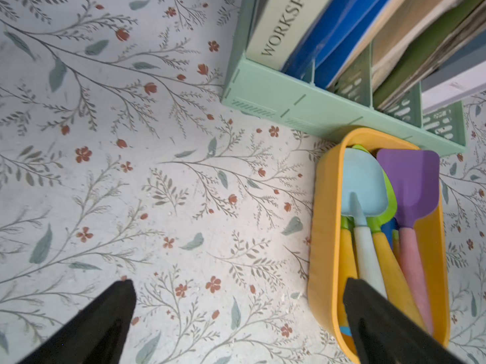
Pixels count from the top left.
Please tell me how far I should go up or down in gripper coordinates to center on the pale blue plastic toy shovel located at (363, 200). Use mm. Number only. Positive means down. +82
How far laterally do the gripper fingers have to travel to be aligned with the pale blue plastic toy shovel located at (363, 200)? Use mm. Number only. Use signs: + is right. +167
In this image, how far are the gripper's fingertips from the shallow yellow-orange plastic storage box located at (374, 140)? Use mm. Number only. 285
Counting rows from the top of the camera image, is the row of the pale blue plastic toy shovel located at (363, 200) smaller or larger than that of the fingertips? smaller
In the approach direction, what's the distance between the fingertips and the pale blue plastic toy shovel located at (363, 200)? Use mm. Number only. 176
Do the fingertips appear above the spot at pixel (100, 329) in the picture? yes
